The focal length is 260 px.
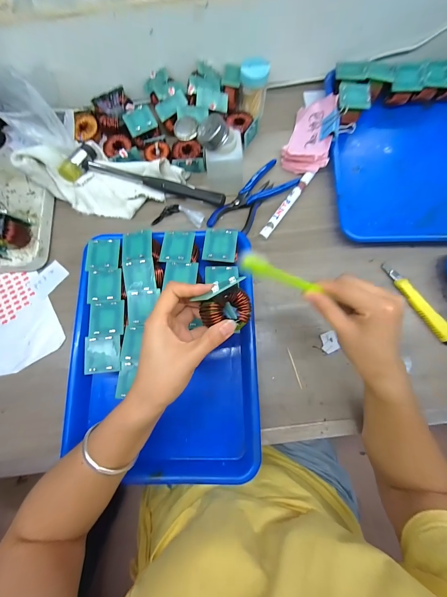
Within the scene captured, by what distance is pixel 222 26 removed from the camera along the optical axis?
393mm

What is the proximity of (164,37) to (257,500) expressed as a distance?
0.653m

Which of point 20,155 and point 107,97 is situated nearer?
point 20,155

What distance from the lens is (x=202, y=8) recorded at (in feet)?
1.200

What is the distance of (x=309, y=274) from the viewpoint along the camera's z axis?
371 millimetres

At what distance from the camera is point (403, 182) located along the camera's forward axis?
43.2cm

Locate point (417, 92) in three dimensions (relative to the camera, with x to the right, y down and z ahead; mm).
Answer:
(322, -341, 424)

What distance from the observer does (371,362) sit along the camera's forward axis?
230 mm

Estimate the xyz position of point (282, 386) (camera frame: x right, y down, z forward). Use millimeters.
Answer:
(83, 124, 361)

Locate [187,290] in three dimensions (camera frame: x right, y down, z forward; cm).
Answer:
(-3.4, -0.8, 24.2)

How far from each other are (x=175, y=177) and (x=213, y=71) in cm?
19.8

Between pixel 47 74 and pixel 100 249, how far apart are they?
0.981 ft

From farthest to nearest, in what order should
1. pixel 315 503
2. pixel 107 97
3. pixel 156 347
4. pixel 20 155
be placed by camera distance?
pixel 107 97 → pixel 20 155 → pixel 315 503 → pixel 156 347

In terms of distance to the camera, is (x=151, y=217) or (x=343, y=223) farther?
(x=151, y=217)

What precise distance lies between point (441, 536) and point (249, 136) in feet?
1.815

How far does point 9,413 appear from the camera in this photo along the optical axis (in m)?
0.368

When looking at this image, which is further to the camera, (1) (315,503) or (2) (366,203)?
(2) (366,203)

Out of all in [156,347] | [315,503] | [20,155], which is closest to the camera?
[156,347]

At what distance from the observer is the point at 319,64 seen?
46.8cm

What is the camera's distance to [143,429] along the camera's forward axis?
23.5cm

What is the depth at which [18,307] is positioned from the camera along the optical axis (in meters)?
0.397

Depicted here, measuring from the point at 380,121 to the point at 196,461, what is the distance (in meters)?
0.633

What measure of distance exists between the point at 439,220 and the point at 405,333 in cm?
18.8
